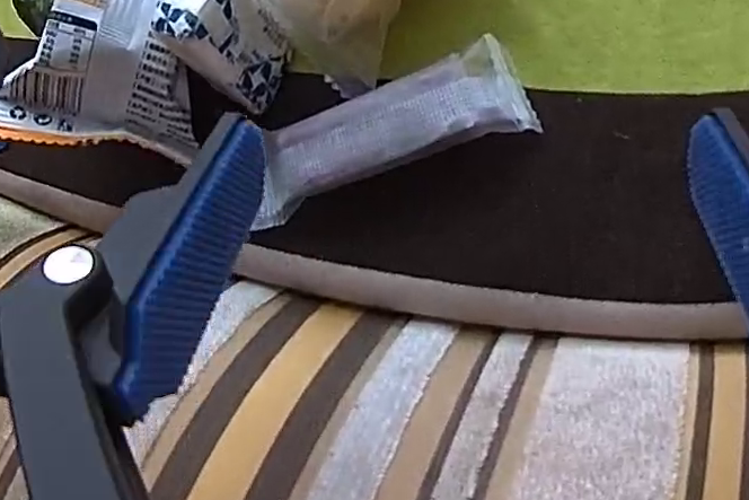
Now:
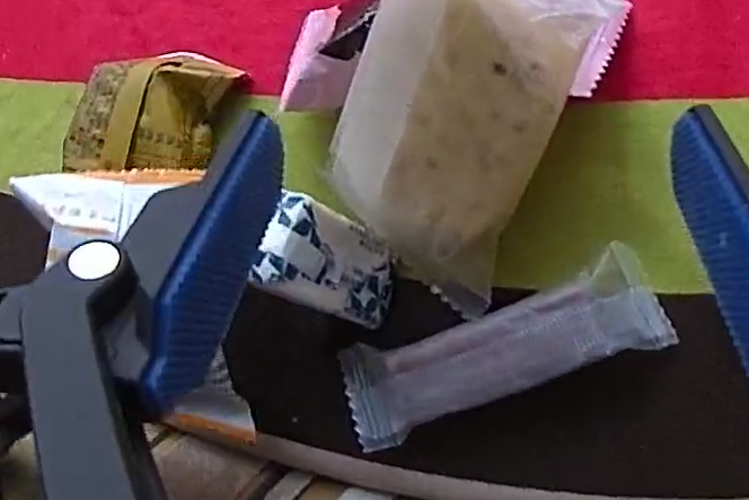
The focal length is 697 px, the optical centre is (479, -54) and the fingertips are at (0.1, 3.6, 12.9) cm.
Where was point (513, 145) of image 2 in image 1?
out of view
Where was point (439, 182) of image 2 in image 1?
out of view
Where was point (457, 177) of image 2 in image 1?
out of view
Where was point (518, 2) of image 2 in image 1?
out of view
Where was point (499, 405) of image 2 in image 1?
[371, 178]
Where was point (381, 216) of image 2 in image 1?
[283, 1]
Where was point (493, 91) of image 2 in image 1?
out of view
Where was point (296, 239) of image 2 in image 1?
[212, 4]
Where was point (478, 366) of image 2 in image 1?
[355, 137]
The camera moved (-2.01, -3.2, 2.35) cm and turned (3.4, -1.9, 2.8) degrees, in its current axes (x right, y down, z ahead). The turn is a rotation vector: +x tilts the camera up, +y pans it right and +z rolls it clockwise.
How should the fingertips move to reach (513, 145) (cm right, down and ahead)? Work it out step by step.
In image 1: out of view, so can't triangulate
Depth by eye ≈ 12.7 cm
Right of the camera = (x - centre x) × depth / focal length = (513 - 479) × 12.7 / 697 = 0.6 cm
Down from the camera = (y - centre y) × depth / focal length = (145 - (-54)) × 12.7 / 697 = 3.6 cm
Offset = (right, down, depth) - fingertips = (0.6, 3.6, 12.7) - (0.1, 3.6, 12.9) = (0.5, 0.0, -0.2) cm
Between the fingers? yes
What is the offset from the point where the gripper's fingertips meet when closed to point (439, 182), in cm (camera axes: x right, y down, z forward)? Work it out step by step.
In image 1: out of view, so can't triangulate
Depth by eye ≈ 13.3 cm
Right of the camera ≈ -0.8 cm
Down from the camera ≈ 4.7 cm
Offset = (right, down, depth) - fingertips = (-0.8, 4.7, 13.3) - (0.1, 3.6, 12.9) = (-0.9, 1.1, 0.4) cm
Between the fingers? maybe
